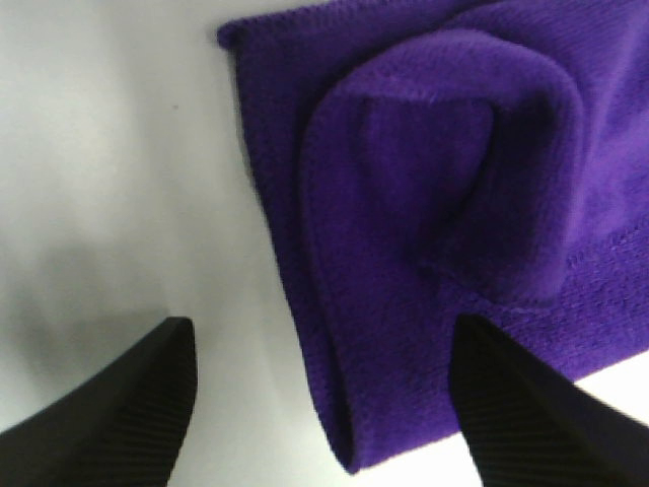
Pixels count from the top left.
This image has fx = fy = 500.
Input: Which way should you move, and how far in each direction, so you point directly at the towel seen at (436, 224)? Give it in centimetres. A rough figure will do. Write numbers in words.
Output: Three centimetres right and two centimetres up.
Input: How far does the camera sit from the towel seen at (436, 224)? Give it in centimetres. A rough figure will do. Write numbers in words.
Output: Fourteen centimetres.
